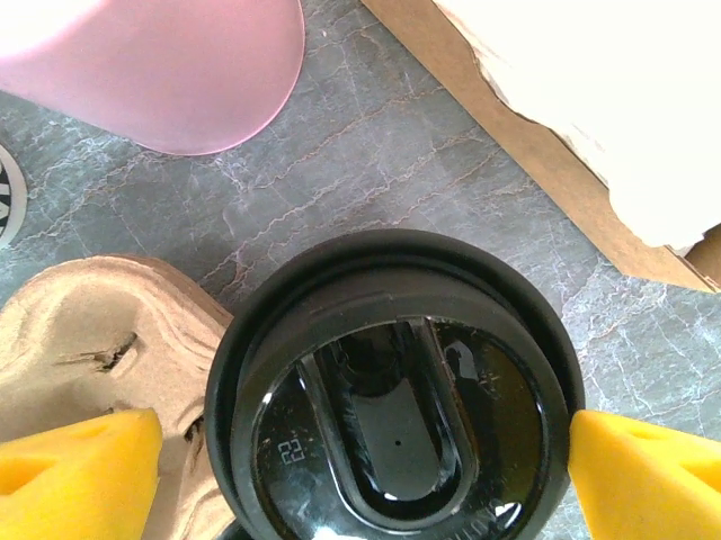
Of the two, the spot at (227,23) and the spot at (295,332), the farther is the spot at (227,23).
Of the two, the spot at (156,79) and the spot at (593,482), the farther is the spot at (156,79).
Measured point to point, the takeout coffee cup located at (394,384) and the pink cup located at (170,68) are ten centimetres apart.
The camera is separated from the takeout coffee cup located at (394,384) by nine centimetres.
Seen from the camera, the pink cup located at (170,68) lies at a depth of eleven centimetres.
